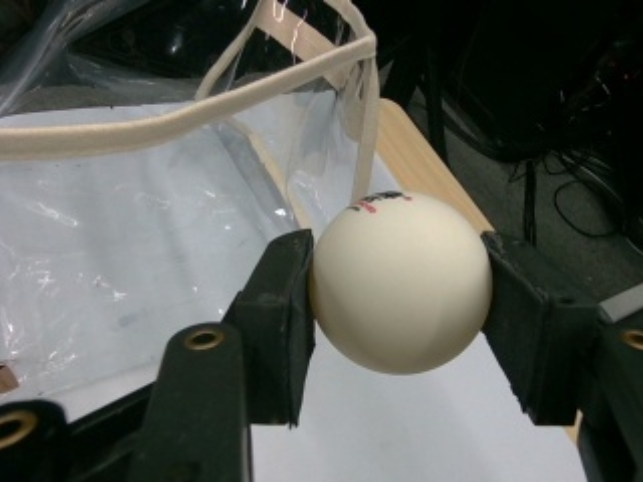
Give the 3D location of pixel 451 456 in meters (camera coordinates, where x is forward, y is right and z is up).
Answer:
(0.302, 0.092, -0.154)

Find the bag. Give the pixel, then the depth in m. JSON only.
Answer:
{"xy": [87, 201], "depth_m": 0.374}

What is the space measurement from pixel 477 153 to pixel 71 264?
1.464 metres

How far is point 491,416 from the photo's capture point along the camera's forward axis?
325 millimetres

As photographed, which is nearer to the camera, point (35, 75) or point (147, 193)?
point (35, 75)

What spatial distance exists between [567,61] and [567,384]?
149.2 centimetres

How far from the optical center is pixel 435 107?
141.9cm

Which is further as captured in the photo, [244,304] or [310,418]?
[310,418]

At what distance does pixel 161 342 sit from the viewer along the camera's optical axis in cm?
31.6

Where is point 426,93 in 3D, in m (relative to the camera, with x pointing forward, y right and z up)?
(1.431, 0.354, 0.494)

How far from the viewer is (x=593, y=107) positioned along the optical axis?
5.170 feet

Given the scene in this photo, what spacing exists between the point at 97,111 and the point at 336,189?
27.3 centimetres

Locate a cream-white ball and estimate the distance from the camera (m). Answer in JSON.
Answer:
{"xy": [398, 282], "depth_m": 0.079}

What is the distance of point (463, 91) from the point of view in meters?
1.579

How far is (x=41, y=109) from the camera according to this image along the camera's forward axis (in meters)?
0.419

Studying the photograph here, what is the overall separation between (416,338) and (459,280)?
13 millimetres

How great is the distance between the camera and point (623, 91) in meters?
1.485

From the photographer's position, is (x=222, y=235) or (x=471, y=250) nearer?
(x=471, y=250)

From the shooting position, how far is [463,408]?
32.5 centimetres
